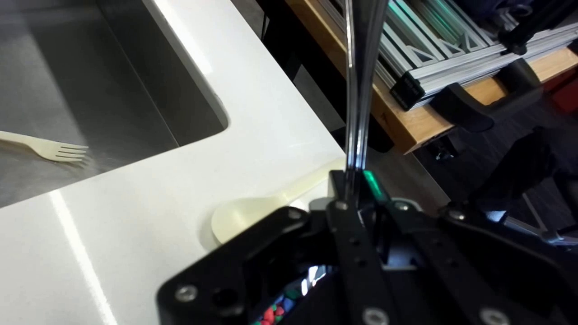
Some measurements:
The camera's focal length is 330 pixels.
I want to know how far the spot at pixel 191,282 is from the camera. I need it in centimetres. 8.7 centimetres
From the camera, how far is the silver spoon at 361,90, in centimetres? 14.7 centimetres
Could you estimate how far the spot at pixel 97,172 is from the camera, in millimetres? 397 millimetres
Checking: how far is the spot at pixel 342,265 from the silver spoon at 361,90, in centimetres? 8.6 centimetres
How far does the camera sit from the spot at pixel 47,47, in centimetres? 45.4 centimetres
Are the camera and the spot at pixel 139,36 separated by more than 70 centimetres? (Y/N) N
